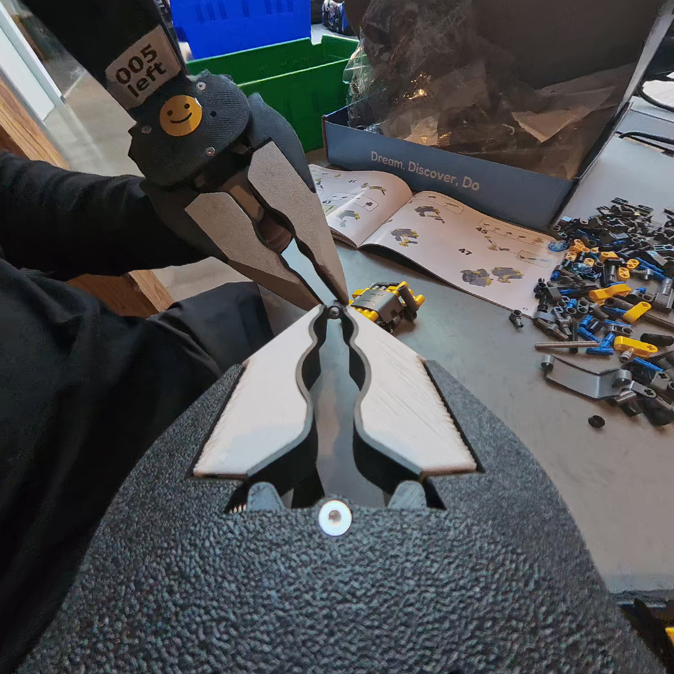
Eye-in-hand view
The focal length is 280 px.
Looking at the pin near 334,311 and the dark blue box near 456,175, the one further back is the dark blue box.
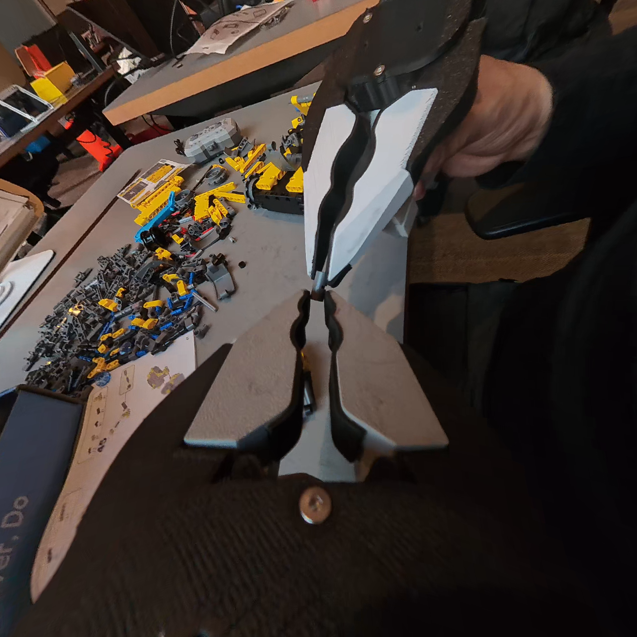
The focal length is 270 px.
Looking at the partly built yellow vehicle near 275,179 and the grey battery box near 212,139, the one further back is the grey battery box.
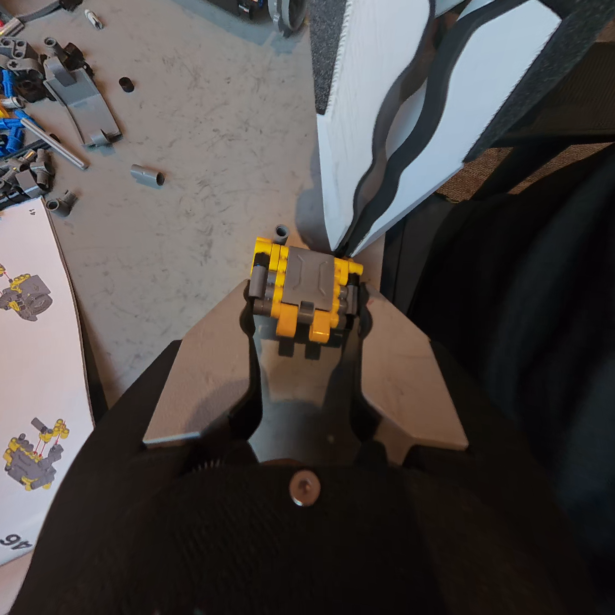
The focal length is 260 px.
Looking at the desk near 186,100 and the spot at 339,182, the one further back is the desk near 186,100.
